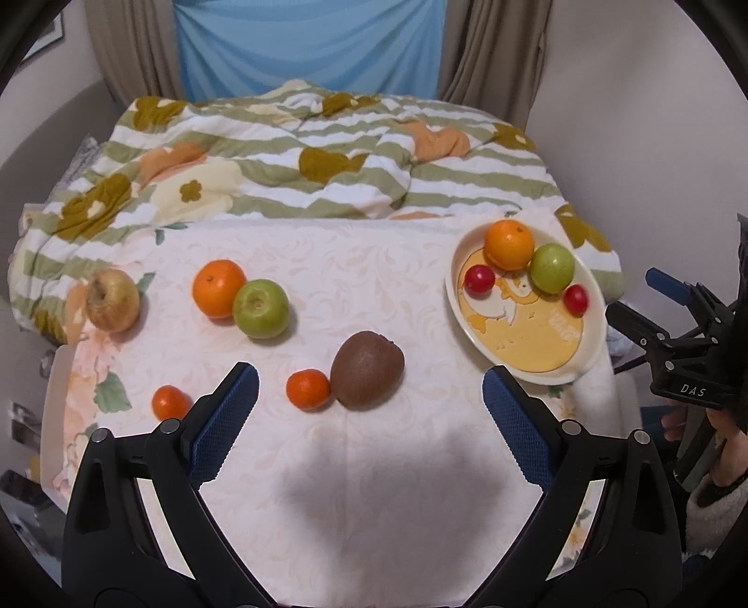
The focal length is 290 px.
xyz of the brown kiwi relative to the camera, in cm, axes x right, y down, z forward.
(-0.2, 5.8, 20.9)

